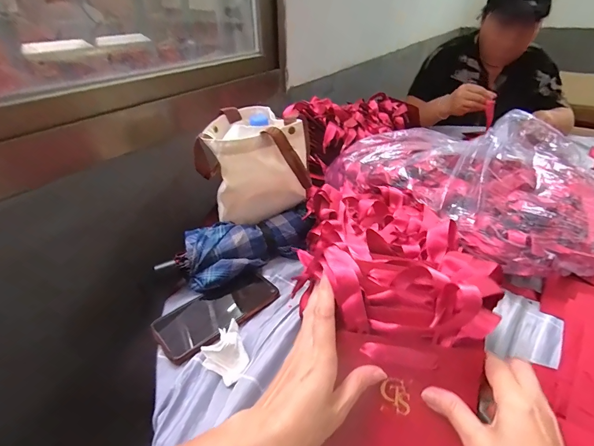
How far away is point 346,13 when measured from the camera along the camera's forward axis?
1001 mm

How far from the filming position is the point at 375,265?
328 mm

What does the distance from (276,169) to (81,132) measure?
0.29 meters

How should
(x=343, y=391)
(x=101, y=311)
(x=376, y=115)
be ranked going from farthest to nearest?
(x=376, y=115) → (x=101, y=311) → (x=343, y=391)

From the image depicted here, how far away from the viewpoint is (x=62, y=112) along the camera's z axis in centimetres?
42.7

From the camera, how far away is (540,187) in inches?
19.00

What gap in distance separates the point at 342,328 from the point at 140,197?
46.9cm

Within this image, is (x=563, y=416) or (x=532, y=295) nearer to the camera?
(x=563, y=416)

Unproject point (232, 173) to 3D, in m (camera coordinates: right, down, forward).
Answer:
(-0.094, -0.071, 0.466)

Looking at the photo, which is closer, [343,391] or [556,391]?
[343,391]

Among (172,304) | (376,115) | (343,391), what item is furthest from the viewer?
(376,115)

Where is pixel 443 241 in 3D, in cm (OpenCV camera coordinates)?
(15.2, 2.0, 33.7)

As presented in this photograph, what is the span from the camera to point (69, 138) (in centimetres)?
46.9

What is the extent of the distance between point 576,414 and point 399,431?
170 mm

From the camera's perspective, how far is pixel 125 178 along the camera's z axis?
558 millimetres

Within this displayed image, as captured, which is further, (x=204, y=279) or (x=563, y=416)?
(x=204, y=279)

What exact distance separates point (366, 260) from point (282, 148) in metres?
0.25

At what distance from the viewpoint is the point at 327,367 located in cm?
26.2

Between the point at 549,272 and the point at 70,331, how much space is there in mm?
791

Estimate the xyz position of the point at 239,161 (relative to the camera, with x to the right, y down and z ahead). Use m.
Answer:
(-0.080, -0.086, 0.452)

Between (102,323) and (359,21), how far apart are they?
1.12 m

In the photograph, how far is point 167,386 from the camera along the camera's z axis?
35.7cm

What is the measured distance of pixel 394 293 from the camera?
298 millimetres
